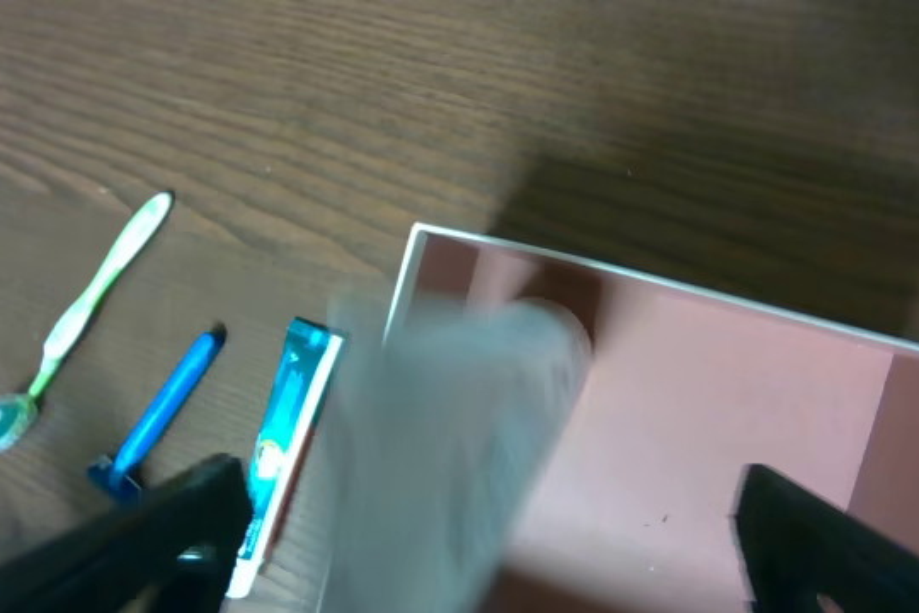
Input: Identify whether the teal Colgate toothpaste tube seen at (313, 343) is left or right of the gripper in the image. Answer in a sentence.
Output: With respect to the fingers, the teal Colgate toothpaste tube seen at (313, 343) is located on the left.
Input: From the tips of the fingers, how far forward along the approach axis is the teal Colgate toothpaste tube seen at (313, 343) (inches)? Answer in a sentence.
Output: Along the tool axis, the teal Colgate toothpaste tube seen at (313, 343) sits beyond the tool tip by 6.9in.
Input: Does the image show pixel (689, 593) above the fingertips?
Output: No.
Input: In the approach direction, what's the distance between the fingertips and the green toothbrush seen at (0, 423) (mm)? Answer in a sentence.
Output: In the gripper's forward direction, the gap from the tips to the green toothbrush seen at (0, 423) measures 182mm.
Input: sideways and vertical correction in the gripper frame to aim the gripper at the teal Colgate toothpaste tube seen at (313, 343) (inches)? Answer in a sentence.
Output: The sideways and vertical offset from the gripper's axis to the teal Colgate toothpaste tube seen at (313, 343) is 3.5in left and 2.5in down.
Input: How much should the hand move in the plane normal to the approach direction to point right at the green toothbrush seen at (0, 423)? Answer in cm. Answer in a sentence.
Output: Aligning the claw with the green toothbrush seen at (0, 423) in the gripper's own frame takes 27.8cm left and 12.0cm down.
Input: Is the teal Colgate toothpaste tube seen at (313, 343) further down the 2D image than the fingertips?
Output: No.
